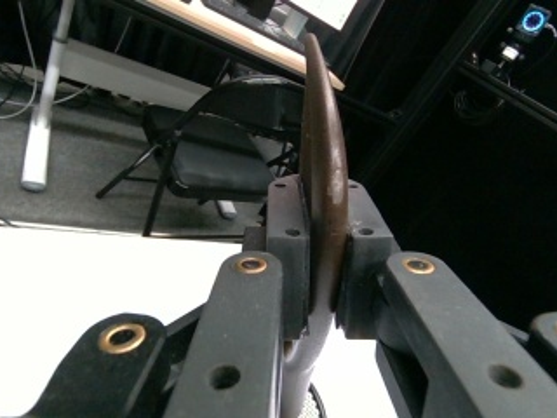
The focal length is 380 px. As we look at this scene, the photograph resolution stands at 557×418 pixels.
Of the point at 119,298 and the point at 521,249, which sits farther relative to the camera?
the point at 521,249

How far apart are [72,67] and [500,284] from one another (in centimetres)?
162.6

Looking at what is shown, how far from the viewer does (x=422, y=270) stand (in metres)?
0.074

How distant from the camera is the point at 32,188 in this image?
4.106 ft

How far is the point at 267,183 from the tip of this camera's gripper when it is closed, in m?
1.070

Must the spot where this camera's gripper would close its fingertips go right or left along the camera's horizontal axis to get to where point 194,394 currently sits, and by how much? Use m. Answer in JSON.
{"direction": "left", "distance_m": 0.024}

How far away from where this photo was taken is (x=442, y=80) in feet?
3.999

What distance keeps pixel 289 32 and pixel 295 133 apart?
702mm

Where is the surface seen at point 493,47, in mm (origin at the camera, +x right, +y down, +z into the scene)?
(681, -510, 1169)

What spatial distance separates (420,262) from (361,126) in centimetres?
138.9

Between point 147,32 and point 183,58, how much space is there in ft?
0.595

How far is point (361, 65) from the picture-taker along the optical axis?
50.74 inches

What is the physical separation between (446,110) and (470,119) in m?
0.104

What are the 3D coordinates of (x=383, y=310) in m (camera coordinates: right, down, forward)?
(0.023, 0.022, 0.080)

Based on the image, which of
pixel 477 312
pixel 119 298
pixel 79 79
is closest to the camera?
pixel 477 312

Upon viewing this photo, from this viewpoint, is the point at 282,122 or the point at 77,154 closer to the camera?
the point at 282,122

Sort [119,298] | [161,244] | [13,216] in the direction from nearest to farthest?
1. [119,298]
2. [161,244]
3. [13,216]

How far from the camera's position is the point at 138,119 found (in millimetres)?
1952

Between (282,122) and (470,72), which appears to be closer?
(282,122)

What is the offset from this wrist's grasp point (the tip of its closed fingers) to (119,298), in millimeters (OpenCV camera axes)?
(-167, 85, 257)

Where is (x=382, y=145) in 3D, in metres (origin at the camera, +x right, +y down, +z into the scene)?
(0.386, -0.236, 1.394)

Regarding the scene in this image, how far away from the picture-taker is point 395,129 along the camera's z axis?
52.98 inches

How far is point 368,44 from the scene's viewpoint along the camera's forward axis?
1.248 meters

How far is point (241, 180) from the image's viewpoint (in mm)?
1113

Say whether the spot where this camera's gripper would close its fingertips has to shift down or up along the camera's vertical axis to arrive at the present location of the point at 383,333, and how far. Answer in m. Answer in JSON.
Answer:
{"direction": "down", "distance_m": 0.025}

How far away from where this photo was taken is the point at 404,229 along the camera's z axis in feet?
4.564

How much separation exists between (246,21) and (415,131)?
70.3cm
